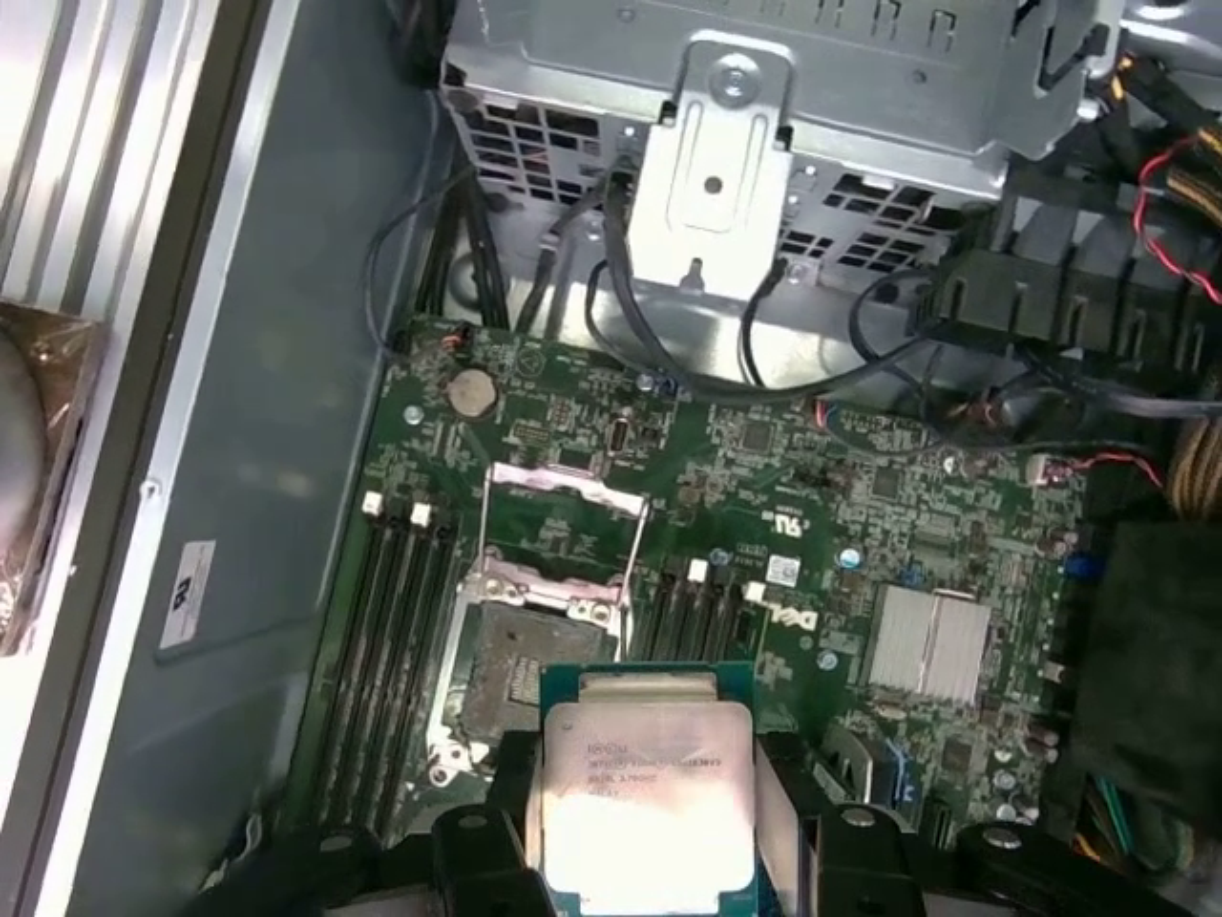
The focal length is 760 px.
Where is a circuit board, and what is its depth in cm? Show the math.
Position in the image: (884, 583)
Opposite edges: (340, 564), (1040, 714)
Apparent size = √((1040 − 340)² + (714 − 564)²) = 716 px
True size ≈ 30.3 cm
Depth = focal length × true size / apparent size = 760 × 30.3 / 716 = 32.2 cm
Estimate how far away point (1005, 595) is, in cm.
32.0
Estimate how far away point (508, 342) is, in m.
0.329
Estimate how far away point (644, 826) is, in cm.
15.3
